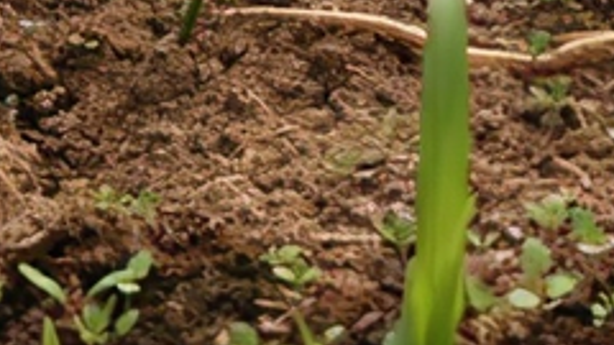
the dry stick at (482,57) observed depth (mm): 637
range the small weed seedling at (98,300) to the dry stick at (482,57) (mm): 135
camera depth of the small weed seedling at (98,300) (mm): 567
